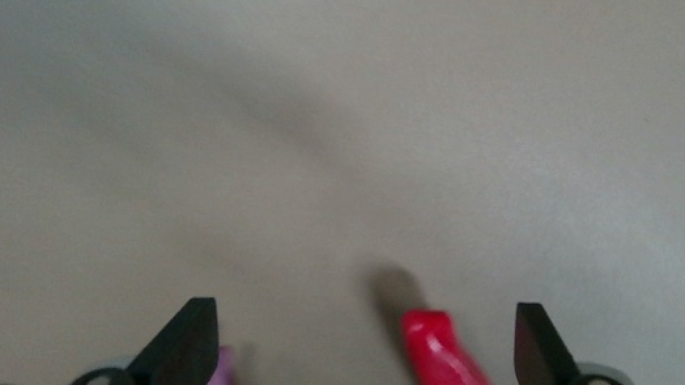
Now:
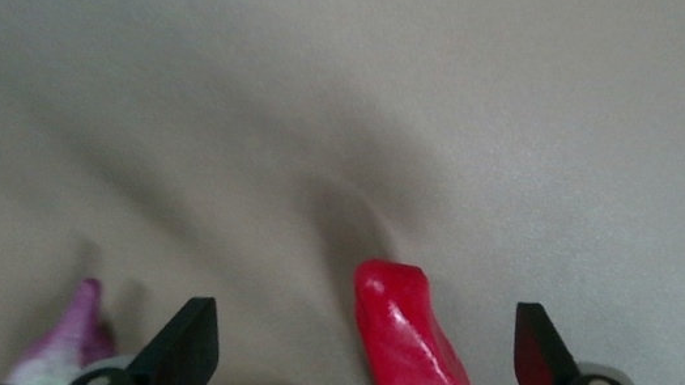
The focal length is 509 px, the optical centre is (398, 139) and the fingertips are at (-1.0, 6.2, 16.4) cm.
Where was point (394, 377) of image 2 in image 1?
out of view
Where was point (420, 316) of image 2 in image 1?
[450, 342]
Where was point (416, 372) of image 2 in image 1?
[450, 381]
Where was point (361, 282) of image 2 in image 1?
[405, 325]
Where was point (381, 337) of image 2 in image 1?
[423, 360]
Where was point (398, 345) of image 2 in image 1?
[435, 364]
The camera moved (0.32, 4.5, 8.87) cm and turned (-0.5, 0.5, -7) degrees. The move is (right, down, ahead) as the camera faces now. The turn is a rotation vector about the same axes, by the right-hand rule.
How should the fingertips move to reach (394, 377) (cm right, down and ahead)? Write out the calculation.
In image 1: out of view, so can't triangulate
Depth ≈ 16.8 cm
Right of the camera = (x − centre x) × depth / focal length = (394 − 398) × 16.8 / 509 = -0.1 cm
Down from the camera = (y − centre y) × depth / focal length = (377 − 139) × 16.8 / 509 = 7.9 cm
From the fingertips = (right, down, depth) − fingertips = (-0.1, 7.9, 16.8) − (-1.0, 6.2, 16.4) = (0.9, 1.7, 0.4) cm
Between the fingers? maybe
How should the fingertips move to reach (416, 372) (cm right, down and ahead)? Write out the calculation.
In image 1: (450, 381)
Lens distortion: small
Corrected for the turn = (450, 381) rotated by (0.5, -0.5, 7) degrees = (416, 380)
Parallax in y = 380 − 372 = 8 px, too small to triangulate
Depth ≈ 16.7 cm
Right of the camera = (x − centre x) × depth / focal length = (416 − 398) × 16.7 / 509 = 0.6 cm
Down from the camera = (y − centre y) × depth / focal length = (372 − 139) × 16.7 / 509 = 7.6 cm
From the fingertips = (right, down, depth) − fingertips = (0.6, 7.6, 16.7) − (-1.0, 6.2, 16.4) = (1.6, 1.4, 0.3) cm
Between the fingers? maybe
